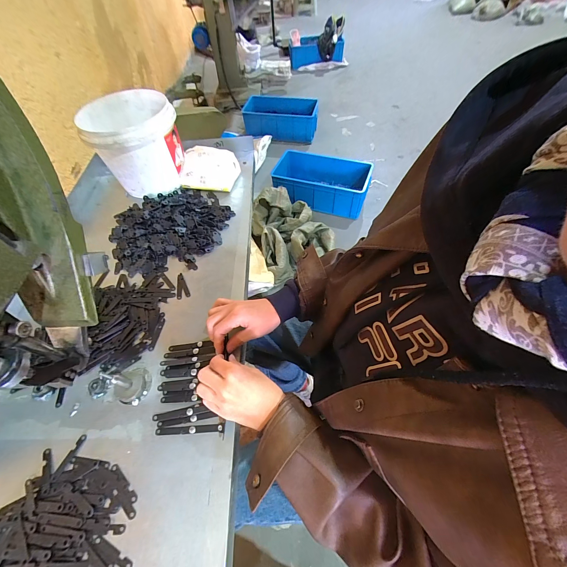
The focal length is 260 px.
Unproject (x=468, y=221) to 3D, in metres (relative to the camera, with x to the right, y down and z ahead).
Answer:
(0.122, -0.041, 0.173)

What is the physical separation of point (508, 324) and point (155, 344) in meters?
0.43

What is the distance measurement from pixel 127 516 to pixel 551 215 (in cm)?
46.0

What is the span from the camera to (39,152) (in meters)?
0.20

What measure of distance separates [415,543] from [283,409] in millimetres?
162

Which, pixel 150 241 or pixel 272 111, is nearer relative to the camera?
pixel 150 241

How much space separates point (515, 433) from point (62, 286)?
0.34 metres

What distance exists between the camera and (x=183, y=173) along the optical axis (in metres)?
0.60

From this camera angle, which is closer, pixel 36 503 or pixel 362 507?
pixel 362 507

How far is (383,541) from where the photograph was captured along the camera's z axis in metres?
0.24

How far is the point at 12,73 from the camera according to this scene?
125.6 centimetres

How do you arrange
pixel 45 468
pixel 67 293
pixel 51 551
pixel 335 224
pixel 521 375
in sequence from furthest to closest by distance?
pixel 335 224 > pixel 45 468 > pixel 51 551 > pixel 67 293 > pixel 521 375

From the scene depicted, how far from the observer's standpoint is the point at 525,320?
4.63 inches

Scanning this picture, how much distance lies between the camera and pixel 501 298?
12.8 centimetres

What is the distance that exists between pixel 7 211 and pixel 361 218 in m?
1.73

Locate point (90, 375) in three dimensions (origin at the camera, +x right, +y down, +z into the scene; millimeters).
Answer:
(-283, 135, 385)

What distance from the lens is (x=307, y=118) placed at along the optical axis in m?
2.19

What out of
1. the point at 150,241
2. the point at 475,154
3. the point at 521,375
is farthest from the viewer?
the point at 150,241

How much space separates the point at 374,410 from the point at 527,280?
14.5 centimetres

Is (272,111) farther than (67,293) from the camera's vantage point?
Yes

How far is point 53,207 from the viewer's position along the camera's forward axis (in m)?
0.22

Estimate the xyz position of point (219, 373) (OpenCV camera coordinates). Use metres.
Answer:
(-0.078, 0.109, 0.320)

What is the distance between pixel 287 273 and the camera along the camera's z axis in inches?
55.70
